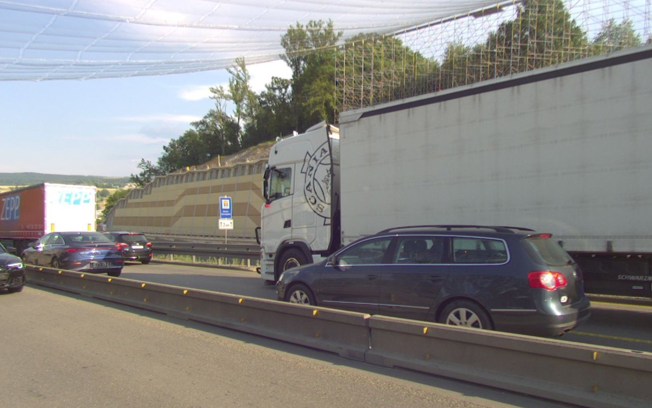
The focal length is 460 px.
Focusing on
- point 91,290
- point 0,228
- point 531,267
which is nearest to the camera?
point 531,267

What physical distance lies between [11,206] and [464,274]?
30992 mm

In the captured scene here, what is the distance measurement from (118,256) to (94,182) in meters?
13.7

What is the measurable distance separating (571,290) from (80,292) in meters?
10.1

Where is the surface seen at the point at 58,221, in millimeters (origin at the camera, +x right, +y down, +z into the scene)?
(-14218, 899, 24123)

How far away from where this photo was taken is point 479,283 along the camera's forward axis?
519cm

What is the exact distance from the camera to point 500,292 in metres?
4.95

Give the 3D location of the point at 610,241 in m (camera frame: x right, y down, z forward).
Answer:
(4.18, 0.54, 6.71)

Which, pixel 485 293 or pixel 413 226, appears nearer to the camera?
pixel 485 293

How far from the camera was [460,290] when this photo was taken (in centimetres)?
526

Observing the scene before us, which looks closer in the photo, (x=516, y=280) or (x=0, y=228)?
(x=516, y=280)

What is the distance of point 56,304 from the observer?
9.25 meters

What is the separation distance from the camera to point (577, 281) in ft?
15.2

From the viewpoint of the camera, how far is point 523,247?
634 centimetres

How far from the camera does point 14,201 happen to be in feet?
90.3

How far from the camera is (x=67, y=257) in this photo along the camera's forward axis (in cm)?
1307

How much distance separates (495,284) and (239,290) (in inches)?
298

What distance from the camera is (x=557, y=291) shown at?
15.4 feet

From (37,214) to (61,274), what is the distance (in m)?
15.7

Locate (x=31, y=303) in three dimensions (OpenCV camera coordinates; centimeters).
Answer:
(-617, 202, 944)

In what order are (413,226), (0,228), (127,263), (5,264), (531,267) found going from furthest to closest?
1. (0,228)
2. (127,263)
3. (5,264)
4. (413,226)
5. (531,267)

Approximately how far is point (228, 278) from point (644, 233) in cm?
1112

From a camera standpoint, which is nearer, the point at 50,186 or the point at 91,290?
the point at 91,290
